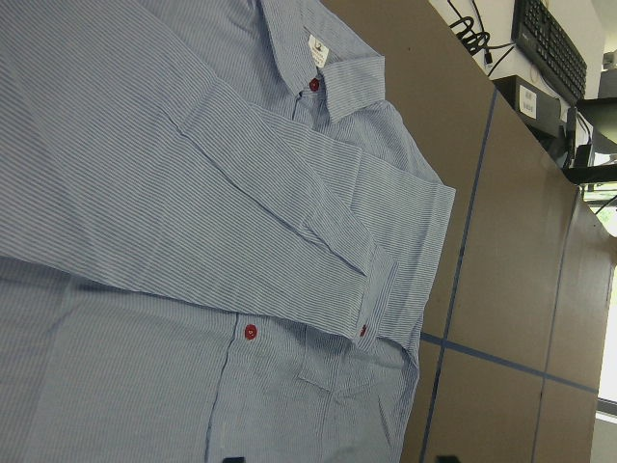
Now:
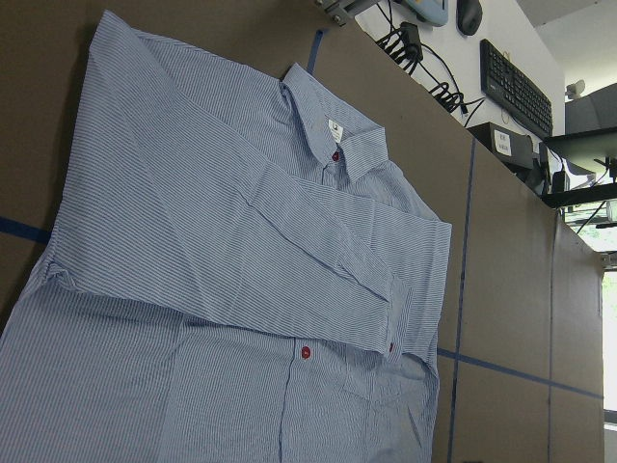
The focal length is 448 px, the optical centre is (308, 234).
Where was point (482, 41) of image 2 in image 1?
out of view
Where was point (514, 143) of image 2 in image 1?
[540, 104]
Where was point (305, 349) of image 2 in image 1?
[250, 328]
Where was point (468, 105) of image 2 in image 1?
[493, 50]
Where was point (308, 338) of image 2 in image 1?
[256, 314]
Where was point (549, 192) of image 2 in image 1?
[571, 166]
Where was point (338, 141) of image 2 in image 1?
[321, 65]
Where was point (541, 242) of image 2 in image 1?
[556, 220]
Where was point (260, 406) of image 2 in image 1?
[180, 397]
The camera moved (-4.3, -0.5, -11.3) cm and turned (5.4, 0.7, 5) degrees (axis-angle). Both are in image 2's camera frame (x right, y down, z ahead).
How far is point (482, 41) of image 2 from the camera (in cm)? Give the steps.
Same point in image 1: out of view, so can't triangulate
Depth by eye ≈ 114.0 cm
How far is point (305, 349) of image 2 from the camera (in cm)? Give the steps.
Same point in image 1: (250, 328)
Lens distortion: small
Without the rotation = (250, 328) rotated by (-5.4, -0.7, -5) degrees = (253, 378)
Parallax in x = 253 − 305 = -52 px
Pixels from centre = 253 − 308 = -55 px
Depth = (focal length × move right − pixels from centre × move ahead) ÷ parallax = (448 × (-4.3) − (-55) × (-11.3)) ÷ (-52) = (-1926.4 − 621.5) ÷ (-52) = -2547.9 ÷ (-52) = 49.0 cm
